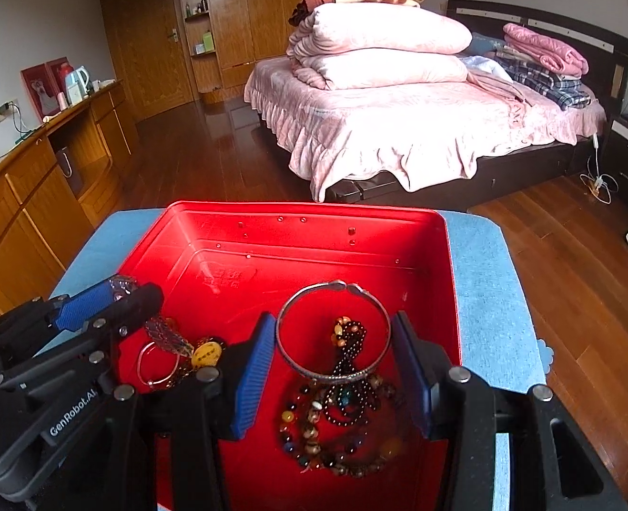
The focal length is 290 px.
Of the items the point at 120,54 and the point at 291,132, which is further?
the point at 120,54

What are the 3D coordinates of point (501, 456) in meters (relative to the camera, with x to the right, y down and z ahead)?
(0.120, 0.135, 0.129)

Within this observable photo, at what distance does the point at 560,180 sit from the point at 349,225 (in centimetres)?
167.0

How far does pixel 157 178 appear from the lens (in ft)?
5.46

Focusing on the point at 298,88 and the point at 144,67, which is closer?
the point at 298,88

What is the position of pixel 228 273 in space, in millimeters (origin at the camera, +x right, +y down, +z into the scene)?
(-83, 18, 277)

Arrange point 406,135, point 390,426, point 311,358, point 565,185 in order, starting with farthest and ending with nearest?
point 565,185 → point 406,135 → point 311,358 → point 390,426

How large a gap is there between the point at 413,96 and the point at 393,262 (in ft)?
2.62

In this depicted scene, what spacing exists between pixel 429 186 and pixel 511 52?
3.497 ft

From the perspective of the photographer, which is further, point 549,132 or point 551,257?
point 549,132

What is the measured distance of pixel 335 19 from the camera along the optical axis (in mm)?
675

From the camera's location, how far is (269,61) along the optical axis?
5.356ft

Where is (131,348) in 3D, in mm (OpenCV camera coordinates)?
(-162, 82, 213)

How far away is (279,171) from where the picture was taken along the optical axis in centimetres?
148.4

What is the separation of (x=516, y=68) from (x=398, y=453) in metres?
1.69

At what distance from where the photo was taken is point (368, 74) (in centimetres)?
82.5

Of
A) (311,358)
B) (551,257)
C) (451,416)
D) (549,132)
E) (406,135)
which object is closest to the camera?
(451,416)

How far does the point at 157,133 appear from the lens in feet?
7.92

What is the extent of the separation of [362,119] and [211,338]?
0.69 m

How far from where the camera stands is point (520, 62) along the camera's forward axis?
95.9 centimetres

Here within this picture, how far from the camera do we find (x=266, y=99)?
1.47m

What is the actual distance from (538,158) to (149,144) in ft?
9.34

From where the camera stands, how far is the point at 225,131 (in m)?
2.08
